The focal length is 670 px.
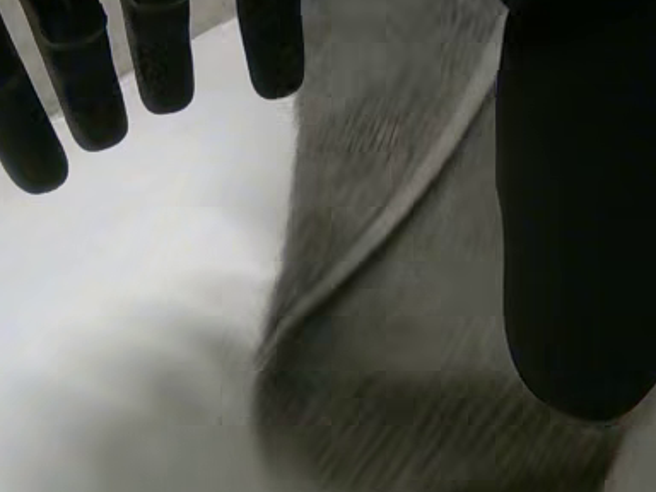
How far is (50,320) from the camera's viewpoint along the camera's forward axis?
35.2 centimetres

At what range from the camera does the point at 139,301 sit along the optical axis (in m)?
0.351

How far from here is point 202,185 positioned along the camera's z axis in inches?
17.49

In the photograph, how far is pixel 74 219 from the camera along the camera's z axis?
0.441 meters

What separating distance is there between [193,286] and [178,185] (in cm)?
11.9

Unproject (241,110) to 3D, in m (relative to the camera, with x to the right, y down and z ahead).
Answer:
(-0.068, -0.106, 0.531)

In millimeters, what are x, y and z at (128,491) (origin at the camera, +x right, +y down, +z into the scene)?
(-77, 95, 250)

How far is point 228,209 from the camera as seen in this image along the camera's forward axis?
1.353 ft

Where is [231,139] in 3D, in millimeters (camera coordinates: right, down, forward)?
(-71, -77, 490)

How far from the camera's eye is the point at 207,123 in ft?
1.710

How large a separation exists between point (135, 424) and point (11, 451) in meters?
0.056

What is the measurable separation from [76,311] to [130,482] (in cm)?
13.1

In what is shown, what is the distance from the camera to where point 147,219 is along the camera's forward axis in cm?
42.0

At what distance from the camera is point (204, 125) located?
1.705ft

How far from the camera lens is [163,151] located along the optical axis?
1.630 feet
